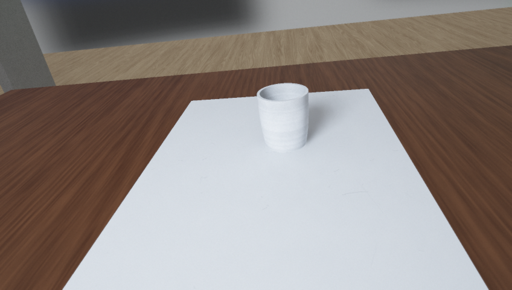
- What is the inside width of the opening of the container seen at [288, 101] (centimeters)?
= 3.7
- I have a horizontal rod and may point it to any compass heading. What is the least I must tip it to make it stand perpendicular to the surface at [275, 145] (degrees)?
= 8
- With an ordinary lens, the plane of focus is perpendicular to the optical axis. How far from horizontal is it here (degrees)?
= 61
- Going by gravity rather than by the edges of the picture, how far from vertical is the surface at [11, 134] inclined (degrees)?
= 90
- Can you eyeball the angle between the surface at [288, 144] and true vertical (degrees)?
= 8
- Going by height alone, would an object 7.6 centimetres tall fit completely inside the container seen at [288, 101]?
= no
